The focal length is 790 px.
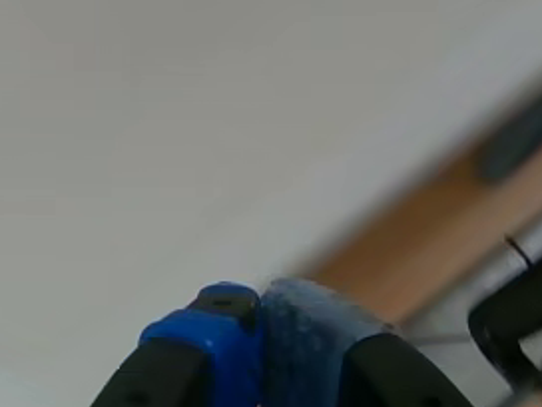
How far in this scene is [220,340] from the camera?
0.358 ft

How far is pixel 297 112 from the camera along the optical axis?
24.0 centimetres

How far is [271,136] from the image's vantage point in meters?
0.24

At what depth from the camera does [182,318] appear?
0.11 m

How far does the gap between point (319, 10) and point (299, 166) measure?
1.95 inches

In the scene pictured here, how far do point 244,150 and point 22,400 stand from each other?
0.10 m

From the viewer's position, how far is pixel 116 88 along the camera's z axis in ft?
0.81

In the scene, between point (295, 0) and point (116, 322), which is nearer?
point (116, 322)

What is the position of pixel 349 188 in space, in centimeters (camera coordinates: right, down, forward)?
(2.2, -0.4, 23.3)

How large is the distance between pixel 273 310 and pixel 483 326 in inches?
17.71

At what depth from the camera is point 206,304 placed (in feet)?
0.40

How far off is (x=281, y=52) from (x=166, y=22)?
0.04 meters

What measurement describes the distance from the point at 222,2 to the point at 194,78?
0.03 m

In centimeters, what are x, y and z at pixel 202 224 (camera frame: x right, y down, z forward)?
(-2.1, 0.6, 23.3)

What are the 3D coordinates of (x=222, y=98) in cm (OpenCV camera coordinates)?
(-1.5, -3.1, 24.3)

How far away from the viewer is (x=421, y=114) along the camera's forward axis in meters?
0.24

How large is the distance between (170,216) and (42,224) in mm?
39

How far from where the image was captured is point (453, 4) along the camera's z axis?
0.809 feet

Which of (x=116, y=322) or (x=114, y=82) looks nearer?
(x=116, y=322)

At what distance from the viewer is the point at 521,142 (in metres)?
0.43
